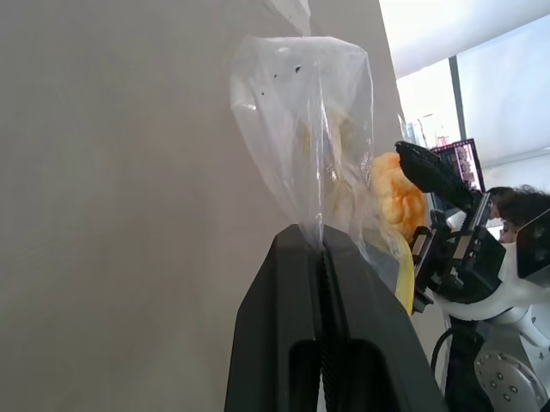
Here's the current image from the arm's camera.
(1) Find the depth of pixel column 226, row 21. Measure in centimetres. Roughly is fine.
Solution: Around 19 centimetres.
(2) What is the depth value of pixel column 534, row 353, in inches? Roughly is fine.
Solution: Around 11 inches.
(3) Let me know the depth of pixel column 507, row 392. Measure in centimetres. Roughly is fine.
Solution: Around 31 centimetres.
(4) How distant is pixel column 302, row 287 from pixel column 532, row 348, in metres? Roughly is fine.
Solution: Around 0.31 metres.
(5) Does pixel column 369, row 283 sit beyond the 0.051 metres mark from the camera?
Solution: Yes.
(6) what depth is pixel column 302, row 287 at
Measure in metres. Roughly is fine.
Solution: Around 0.07 metres.
